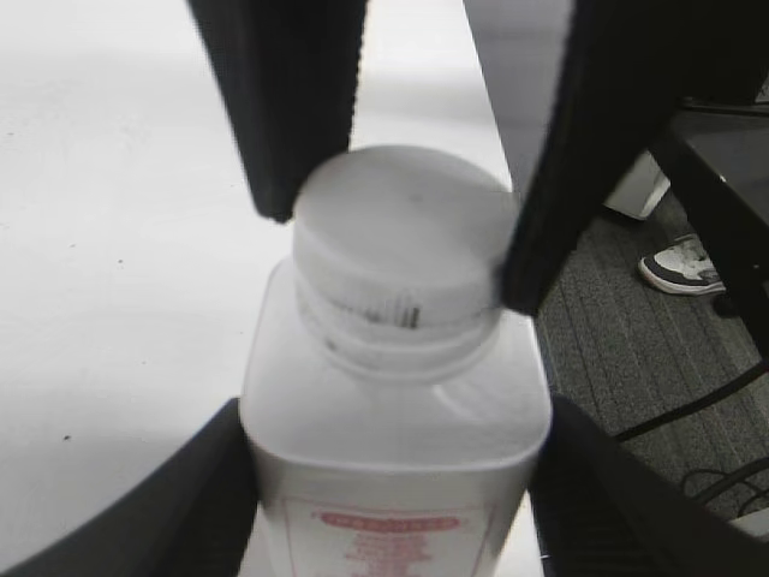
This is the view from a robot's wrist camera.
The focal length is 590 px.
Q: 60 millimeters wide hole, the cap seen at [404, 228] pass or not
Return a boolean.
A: True
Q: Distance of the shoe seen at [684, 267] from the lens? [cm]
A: 121.5
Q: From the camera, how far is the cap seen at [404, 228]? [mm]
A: 95
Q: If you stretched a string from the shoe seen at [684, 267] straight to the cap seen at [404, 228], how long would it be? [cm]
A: 127.5
